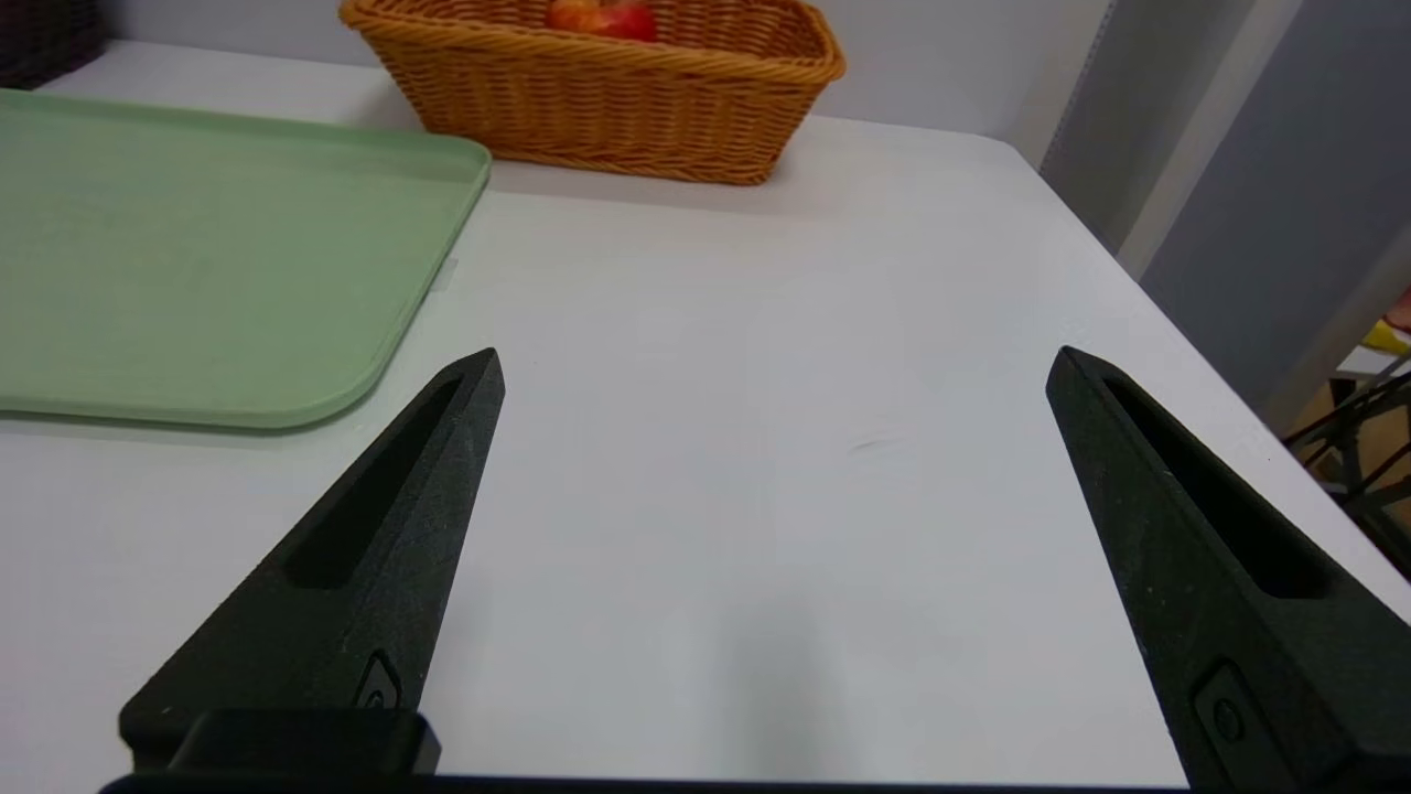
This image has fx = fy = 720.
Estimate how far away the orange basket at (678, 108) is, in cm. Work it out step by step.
Physical size ≈ 25.0 cm
Edge pixels: (404, 92), (820, 92)
Size in the image = 820 - 404 = 416 px
Depth = focal length × physical size / size in the image = 720 × 25.0 / 416 = 43.3 cm
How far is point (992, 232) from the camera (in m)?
0.472
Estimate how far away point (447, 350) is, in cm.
31.4
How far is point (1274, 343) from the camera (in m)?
0.714
